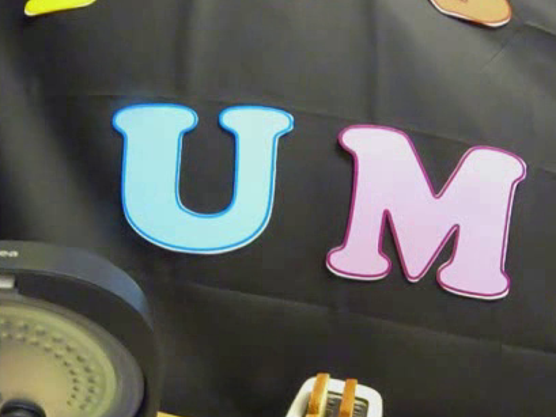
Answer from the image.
Taking depth into account, what's the distance between point <407, 129> and point <273, 296>, in m? Leave out the unit.
0.423

So how far away from us is point <162, 318> in this picture, in m? Leave out the unit.
0.756

Between point <131, 109> and point <72, 355>, which is nearer the lens?
point <72, 355>

In this picture, how far from the camera is point <273, 296>, in m? Leave out the unit.
0.755

Any idea how far point <131, 109> is from point <72, 355>, in m? Leave out the unit.
0.647

